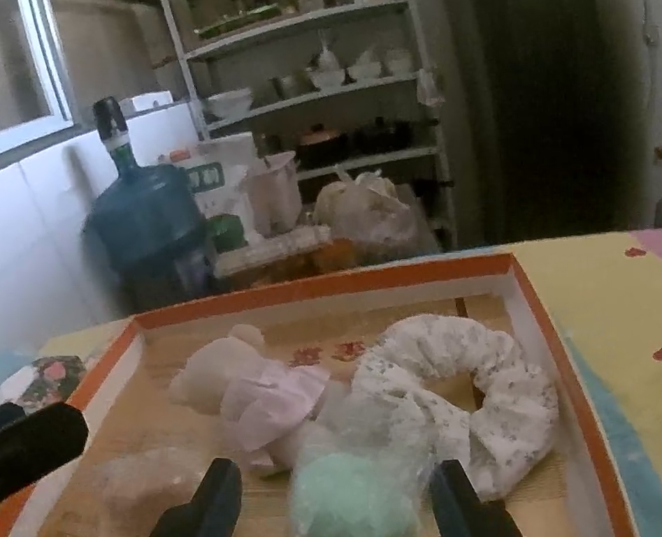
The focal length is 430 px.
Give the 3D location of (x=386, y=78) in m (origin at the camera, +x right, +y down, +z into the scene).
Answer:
(0.221, -0.808, 1.682)

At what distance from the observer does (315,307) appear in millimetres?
303

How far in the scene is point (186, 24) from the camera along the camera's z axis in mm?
1708

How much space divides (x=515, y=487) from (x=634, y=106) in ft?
6.536

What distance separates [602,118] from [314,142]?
49.51 inches

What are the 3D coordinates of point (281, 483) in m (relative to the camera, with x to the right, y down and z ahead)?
(-0.024, 0.099, 0.182)

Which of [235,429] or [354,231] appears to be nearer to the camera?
[235,429]

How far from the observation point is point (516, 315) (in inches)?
9.72

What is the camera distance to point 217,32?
1.640 metres

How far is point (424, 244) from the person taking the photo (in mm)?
1035

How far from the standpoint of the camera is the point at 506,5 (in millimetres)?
1338

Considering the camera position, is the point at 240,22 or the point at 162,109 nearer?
the point at 162,109

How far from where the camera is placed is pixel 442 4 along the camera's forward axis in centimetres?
171.4

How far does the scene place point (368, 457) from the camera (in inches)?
5.46

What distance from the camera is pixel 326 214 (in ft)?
3.744

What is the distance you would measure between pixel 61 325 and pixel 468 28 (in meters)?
1.719

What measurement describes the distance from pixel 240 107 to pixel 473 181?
114.0 cm

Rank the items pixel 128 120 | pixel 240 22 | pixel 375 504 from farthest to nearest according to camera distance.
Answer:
pixel 240 22 → pixel 128 120 → pixel 375 504

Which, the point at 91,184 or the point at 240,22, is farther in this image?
the point at 240,22

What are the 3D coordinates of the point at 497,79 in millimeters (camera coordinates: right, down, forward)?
(627, -766, 1488)

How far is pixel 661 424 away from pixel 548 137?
1.701 m

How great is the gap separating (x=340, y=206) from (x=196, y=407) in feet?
3.025

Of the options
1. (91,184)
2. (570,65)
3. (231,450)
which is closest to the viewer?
(231,450)
